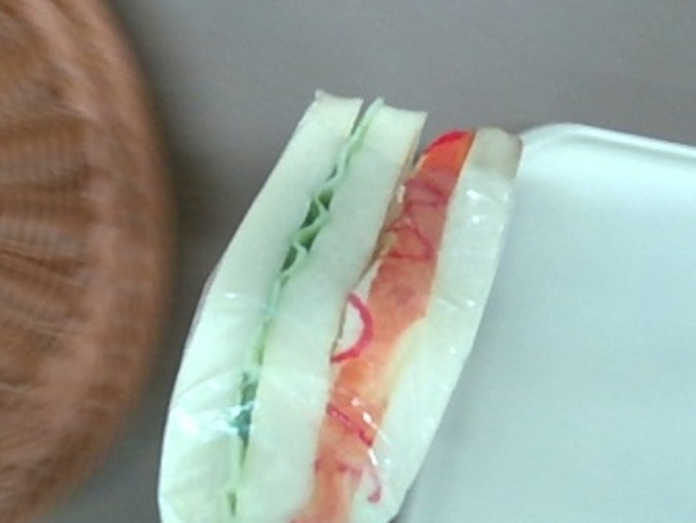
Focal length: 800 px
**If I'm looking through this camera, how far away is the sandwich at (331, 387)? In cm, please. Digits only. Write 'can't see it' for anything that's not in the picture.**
13.7

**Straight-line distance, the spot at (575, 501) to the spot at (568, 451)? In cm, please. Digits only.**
2.4

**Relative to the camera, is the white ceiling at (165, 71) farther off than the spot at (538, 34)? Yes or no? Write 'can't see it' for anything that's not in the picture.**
can't see it

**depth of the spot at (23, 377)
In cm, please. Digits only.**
31.7

